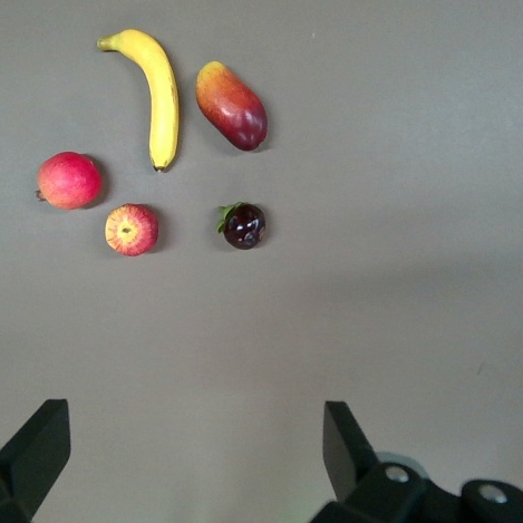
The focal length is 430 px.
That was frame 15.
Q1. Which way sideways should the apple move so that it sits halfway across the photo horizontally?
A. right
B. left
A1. A

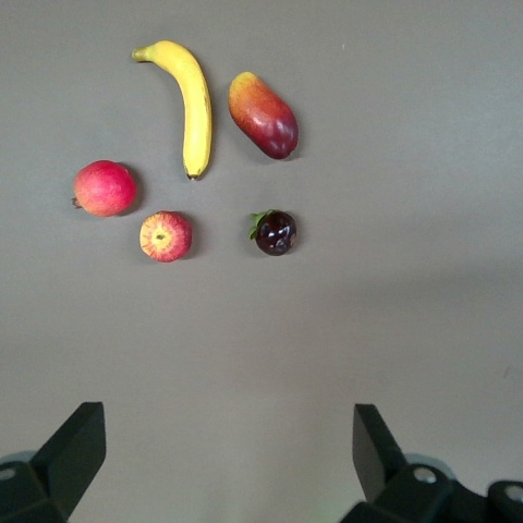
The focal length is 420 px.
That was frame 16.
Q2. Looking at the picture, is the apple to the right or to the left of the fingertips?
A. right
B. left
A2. B

